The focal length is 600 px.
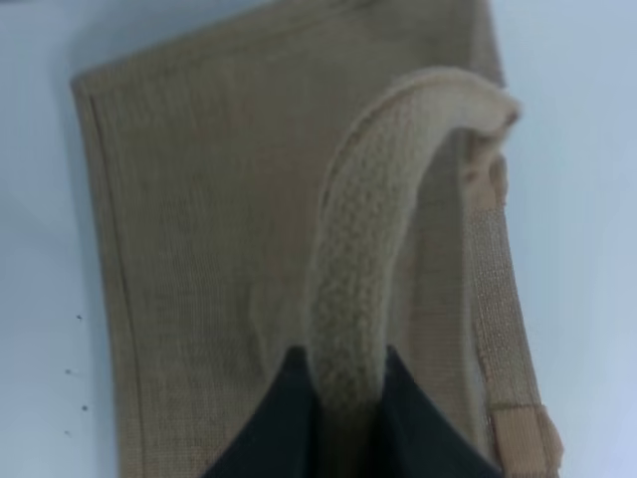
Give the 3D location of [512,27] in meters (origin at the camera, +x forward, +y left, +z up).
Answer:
(0.416, -0.132, 0.142)

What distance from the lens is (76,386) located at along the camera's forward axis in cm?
42.5

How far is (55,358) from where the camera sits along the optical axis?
0.43 meters

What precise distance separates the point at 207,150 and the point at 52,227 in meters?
0.12

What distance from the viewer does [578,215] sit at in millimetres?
412

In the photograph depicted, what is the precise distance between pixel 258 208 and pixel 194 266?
59 millimetres

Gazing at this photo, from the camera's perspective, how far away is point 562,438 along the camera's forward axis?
39.2 cm

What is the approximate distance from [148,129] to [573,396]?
33.6cm

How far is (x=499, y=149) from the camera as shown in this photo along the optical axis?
0.40 metres

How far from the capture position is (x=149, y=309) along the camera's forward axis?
1.367 ft

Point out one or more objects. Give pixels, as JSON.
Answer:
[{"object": "handle", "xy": [368, 250]}]

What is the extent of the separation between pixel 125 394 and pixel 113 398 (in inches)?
0.39

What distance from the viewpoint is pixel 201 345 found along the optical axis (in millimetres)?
411

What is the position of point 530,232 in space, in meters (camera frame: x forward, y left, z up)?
(0.404, -0.141, 0.002)

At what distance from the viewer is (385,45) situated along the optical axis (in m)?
0.40
